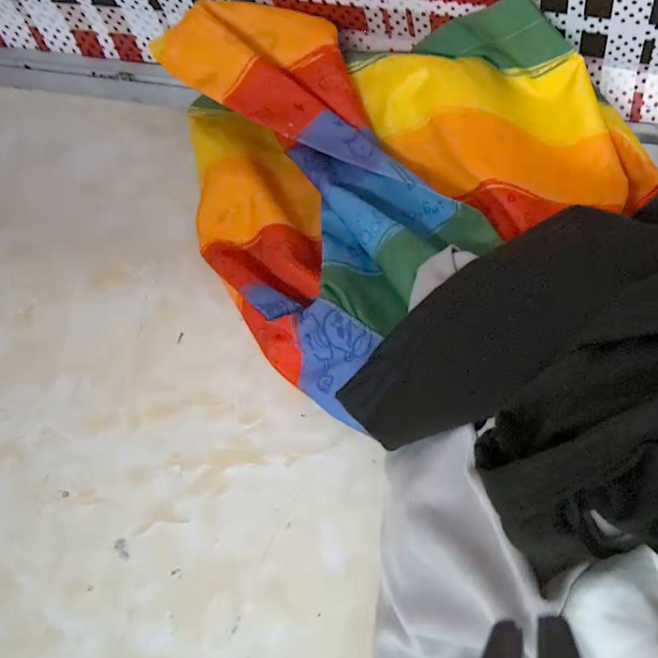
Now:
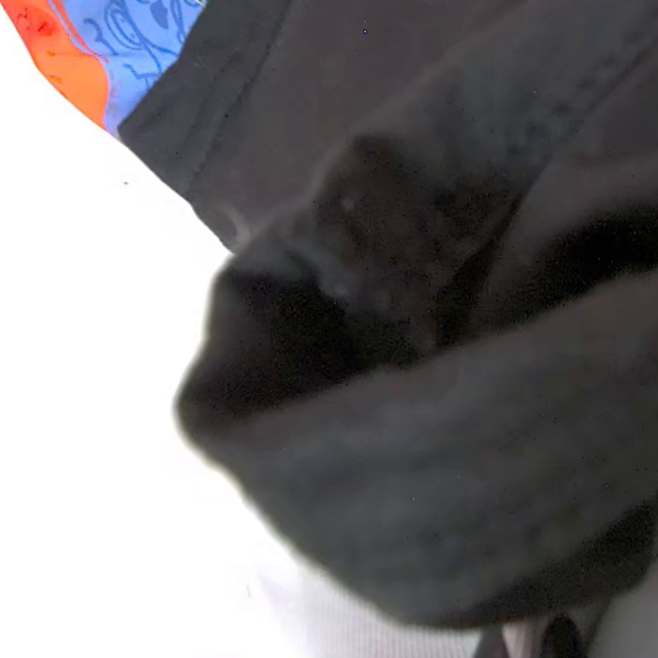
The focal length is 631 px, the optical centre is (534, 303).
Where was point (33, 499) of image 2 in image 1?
[235, 601]
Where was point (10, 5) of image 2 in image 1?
[255, 322]
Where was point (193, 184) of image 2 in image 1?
[368, 420]
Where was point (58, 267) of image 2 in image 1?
[260, 463]
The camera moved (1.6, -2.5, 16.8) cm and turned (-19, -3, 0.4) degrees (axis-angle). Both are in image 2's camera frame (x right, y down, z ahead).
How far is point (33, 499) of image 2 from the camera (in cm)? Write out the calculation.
Match in image 1: (235, 601)
Lens distortion: small, but non-square pixels can throw off triangulation
Depth: about 18.6 cm
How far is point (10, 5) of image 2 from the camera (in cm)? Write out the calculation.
Match in image 1: (255, 322)
Lens distortion: small, but non-square pixels can throw off triangulation
Depth: about 18.0 cm
